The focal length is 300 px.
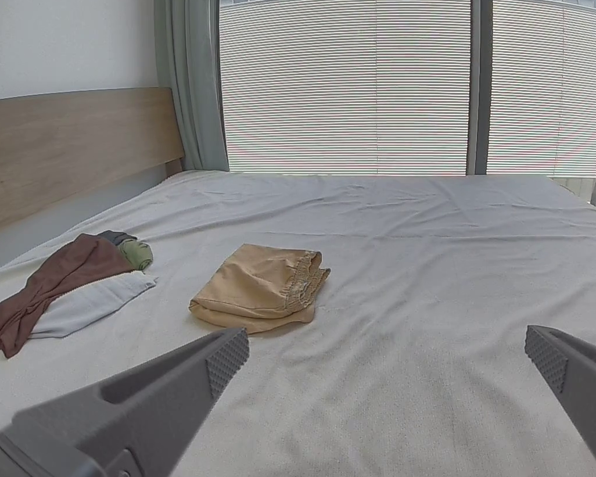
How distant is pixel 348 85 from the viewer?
1.375 meters

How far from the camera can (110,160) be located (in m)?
1.256

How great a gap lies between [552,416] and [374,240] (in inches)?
23.01

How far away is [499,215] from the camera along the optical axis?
0.823 metres

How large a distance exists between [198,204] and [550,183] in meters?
1.518

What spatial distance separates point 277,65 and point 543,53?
1.368m

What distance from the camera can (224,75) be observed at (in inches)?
60.79

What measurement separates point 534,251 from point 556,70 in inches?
42.67

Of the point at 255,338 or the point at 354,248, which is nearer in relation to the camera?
the point at 255,338

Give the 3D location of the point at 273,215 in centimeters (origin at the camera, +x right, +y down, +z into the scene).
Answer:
(-8.4, -7.4, 103.8)

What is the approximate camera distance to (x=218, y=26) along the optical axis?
1.438 meters

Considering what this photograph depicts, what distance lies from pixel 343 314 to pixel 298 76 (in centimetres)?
129.8

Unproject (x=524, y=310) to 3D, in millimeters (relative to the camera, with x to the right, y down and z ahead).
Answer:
(402, 153, 455)

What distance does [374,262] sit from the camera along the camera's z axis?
0.703 m

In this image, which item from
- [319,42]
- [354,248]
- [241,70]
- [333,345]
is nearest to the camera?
[333,345]

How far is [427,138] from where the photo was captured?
1.374 meters

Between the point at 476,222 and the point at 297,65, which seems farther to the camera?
the point at 297,65

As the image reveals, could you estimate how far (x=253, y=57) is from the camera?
4.784 ft

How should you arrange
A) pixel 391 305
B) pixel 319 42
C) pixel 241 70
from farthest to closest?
pixel 241 70 > pixel 319 42 > pixel 391 305

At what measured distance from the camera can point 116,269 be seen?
0.728 meters

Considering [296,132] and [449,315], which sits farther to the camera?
[296,132]

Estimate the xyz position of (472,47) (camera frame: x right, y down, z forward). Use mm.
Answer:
(803, -908, 1085)

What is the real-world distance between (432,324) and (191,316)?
45.8 centimetres
